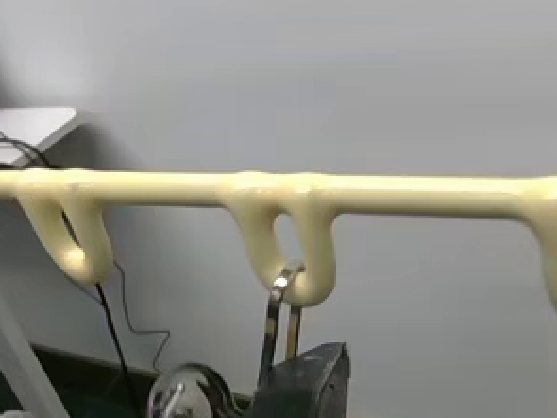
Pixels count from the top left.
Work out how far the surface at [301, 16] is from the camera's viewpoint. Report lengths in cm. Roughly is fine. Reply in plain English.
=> That's 82 cm.
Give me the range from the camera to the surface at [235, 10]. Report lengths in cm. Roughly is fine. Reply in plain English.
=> I'd say 86 cm.
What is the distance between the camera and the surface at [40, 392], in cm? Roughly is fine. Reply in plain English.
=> I'd estimate 107 cm.
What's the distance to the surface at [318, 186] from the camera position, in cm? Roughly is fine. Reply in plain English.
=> Roughly 10 cm.
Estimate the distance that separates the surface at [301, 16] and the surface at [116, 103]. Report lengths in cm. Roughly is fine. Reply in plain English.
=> Just about 33 cm.
